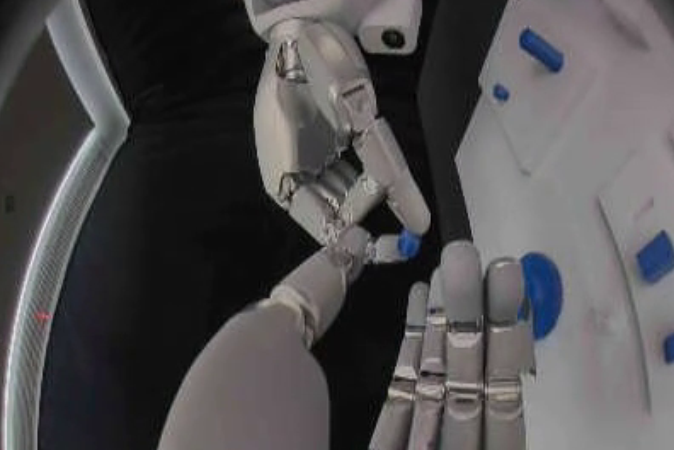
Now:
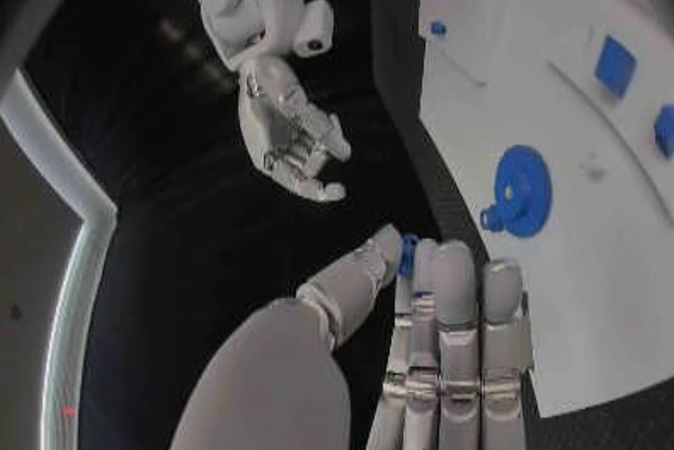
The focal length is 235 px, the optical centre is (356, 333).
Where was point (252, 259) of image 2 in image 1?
[256, 224]
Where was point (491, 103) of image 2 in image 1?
[529, 198]
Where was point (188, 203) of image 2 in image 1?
[203, 141]
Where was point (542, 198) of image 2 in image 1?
[548, 317]
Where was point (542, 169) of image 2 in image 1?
[557, 290]
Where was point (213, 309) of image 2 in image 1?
[207, 260]
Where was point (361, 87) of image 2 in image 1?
[401, 91]
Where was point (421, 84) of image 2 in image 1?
[465, 131]
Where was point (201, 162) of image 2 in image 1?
[226, 104]
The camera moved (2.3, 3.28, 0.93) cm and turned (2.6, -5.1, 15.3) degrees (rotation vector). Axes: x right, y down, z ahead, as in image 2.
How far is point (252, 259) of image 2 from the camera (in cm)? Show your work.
In image 1: (256, 224)
Lens distortion: too large to triangulate
Depth by eye: about 75.4 cm
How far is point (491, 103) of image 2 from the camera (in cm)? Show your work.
In image 1: (529, 198)
Lens distortion: too large to triangulate
Depth by eye: about 15.4 cm
